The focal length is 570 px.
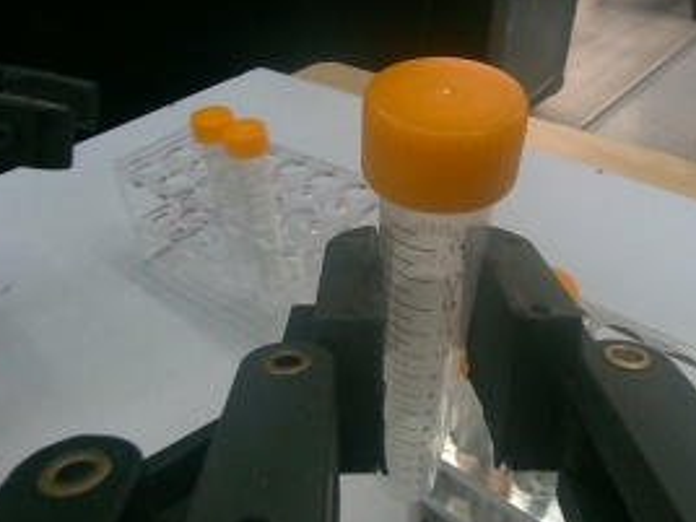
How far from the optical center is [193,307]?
1.169ft

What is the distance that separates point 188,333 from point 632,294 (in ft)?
0.887

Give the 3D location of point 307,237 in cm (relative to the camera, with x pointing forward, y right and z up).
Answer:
(28.9, -2.0, 1.2)

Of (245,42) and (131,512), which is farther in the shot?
(245,42)

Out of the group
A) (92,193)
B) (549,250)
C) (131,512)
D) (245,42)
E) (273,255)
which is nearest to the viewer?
(131,512)

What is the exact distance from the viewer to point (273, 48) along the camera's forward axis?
45.53 inches

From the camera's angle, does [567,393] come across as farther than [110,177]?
No

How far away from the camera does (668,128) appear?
1.970 meters

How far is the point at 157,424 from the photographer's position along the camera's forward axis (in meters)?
0.289

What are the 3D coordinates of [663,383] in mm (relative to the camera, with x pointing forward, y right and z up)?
(65, 38, -15)

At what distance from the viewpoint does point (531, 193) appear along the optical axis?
431 millimetres

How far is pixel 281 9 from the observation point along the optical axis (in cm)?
113.7

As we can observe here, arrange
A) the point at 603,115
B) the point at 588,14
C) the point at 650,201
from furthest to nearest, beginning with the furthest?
the point at 588,14
the point at 603,115
the point at 650,201

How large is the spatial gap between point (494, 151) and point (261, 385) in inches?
1.49

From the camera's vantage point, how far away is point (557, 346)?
2.87 inches

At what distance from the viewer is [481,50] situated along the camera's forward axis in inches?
59.64

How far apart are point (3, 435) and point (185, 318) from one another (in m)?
0.108

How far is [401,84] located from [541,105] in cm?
227.6

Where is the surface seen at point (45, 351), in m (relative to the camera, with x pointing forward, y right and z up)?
(0.334, -0.174, -0.053)

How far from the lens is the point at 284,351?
0.238 feet

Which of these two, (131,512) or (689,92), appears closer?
(131,512)

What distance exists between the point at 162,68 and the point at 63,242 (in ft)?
2.142

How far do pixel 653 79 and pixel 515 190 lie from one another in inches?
91.25
